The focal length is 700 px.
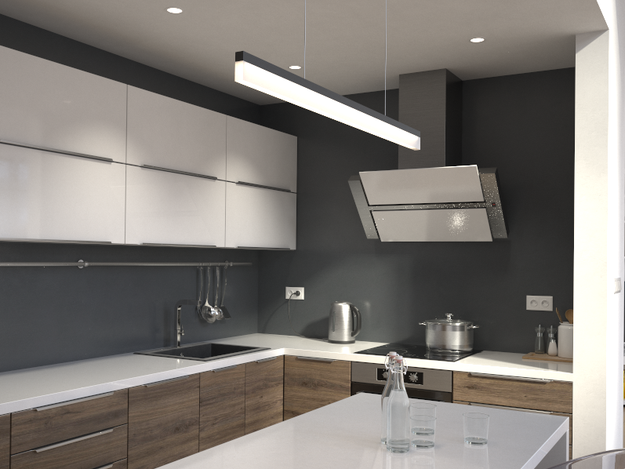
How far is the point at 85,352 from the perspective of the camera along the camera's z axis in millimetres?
3614

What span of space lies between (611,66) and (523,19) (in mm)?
547

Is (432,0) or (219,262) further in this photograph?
(219,262)

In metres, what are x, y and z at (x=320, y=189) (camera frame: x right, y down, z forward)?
(0.05, -0.31, 4.79)

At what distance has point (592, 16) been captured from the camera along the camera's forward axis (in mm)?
3179

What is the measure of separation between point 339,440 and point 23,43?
2.45 metres

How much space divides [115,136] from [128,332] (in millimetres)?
1139

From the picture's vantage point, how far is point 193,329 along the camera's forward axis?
14.4 ft

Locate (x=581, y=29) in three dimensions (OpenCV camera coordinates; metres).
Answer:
(1.28, -0.98, 3.36)

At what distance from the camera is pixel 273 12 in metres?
3.17

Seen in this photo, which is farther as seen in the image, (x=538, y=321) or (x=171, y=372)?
(x=538, y=321)

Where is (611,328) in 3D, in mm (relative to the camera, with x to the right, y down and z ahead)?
(1478, 464, 3451)

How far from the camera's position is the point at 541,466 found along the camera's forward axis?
95.2 inches

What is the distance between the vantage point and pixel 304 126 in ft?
16.0

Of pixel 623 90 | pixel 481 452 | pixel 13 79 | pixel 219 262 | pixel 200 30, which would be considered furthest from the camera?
pixel 219 262

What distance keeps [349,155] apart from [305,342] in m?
1.28

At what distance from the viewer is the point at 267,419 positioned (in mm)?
4025

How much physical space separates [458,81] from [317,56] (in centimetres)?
95

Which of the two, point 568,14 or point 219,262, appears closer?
point 568,14

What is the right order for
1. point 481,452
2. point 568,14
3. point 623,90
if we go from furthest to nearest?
point 623,90 > point 568,14 > point 481,452

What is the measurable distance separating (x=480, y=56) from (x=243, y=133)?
147 centimetres

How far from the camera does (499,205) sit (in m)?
3.94

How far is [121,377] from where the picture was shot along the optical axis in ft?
10.1
